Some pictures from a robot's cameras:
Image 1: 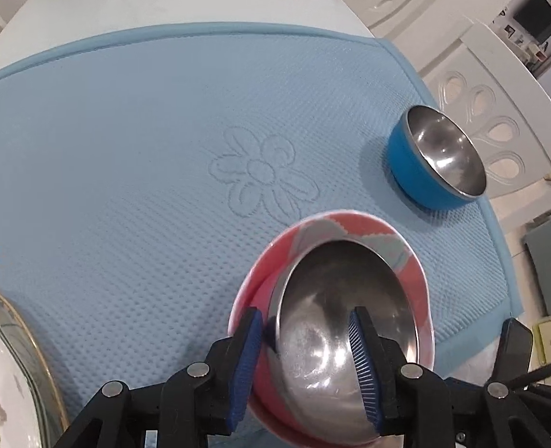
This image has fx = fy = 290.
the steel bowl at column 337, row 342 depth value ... 15.8 centimetres
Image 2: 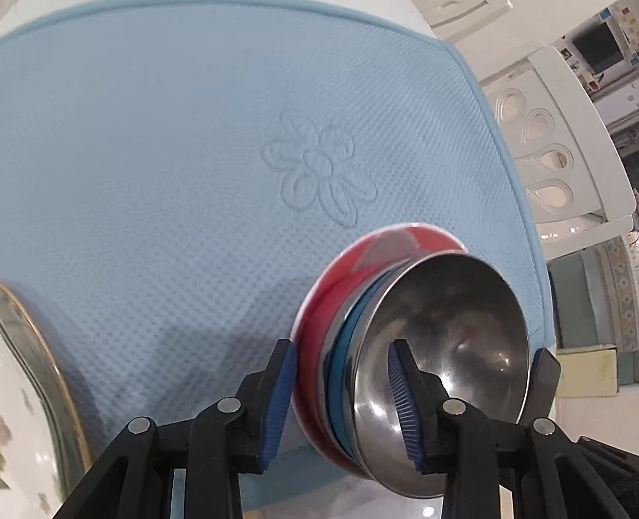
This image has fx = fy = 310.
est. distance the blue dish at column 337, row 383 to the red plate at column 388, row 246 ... 7.4 centimetres
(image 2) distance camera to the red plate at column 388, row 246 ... 15.0 centimetres
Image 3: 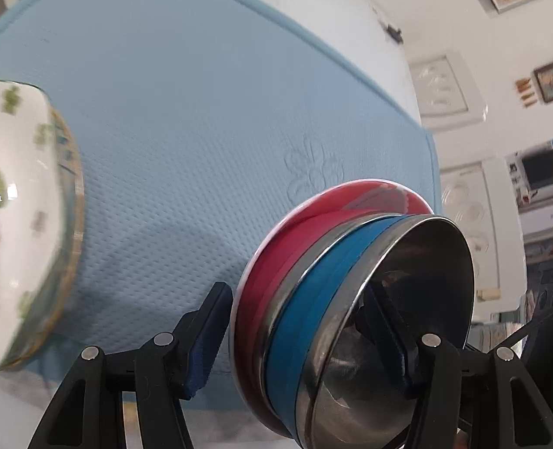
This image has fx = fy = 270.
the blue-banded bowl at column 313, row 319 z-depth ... 7.9 centimetres
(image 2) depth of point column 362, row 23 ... 31.4 centimetres
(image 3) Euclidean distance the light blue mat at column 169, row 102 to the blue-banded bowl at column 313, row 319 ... 22.1 centimetres
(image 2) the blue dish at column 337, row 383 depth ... 10.6 centimetres
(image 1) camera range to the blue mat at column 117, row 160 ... 23.7 centimetres
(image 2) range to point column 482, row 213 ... 29.7 centimetres
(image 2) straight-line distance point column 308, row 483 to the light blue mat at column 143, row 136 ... 27.4 centimetres
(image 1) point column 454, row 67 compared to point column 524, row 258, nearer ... point column 454, row 67
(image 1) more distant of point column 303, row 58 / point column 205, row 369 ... point column 303, row 58
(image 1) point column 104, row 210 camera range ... 21.7 centimetres
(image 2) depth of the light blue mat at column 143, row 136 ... 18.7 centimetres
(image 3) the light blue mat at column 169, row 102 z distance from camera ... 21.1 centimetres
